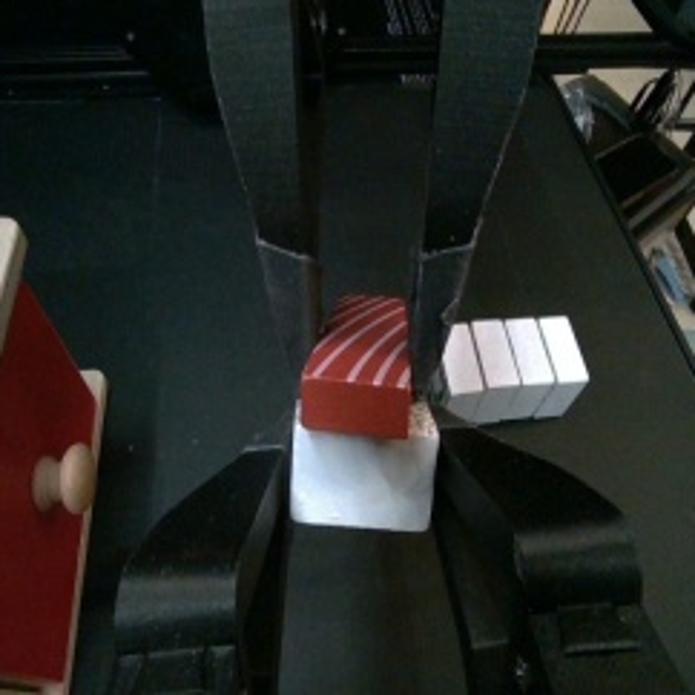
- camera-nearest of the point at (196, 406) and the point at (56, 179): point at (196, 406)
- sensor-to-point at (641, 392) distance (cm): 32.6
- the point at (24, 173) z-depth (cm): 35.9
